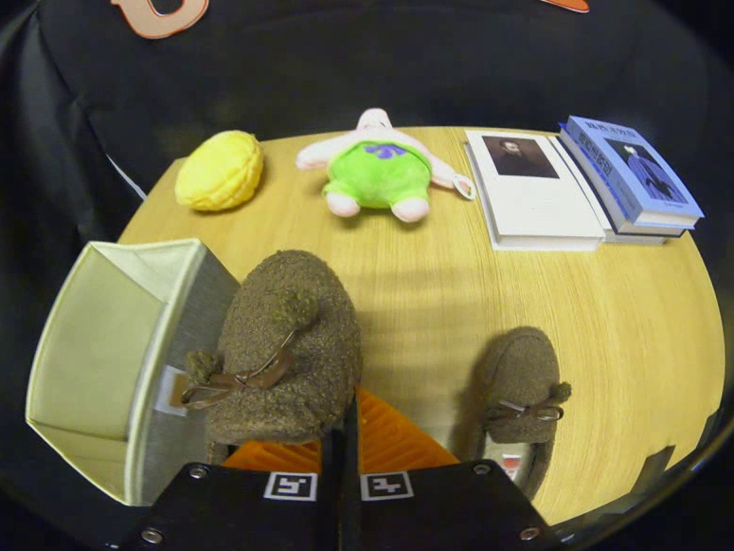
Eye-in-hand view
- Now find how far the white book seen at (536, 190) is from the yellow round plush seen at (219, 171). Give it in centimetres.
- approximately 47.4 cm
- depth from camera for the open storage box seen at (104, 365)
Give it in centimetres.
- approximately 25.6 cm
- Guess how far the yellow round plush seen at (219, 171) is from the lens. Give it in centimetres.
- approximately 41.4 cm
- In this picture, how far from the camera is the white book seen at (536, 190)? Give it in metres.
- approximately 0.382 m
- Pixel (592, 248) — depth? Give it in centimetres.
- approximately 35.1 cm
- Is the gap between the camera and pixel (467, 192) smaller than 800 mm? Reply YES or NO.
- YES
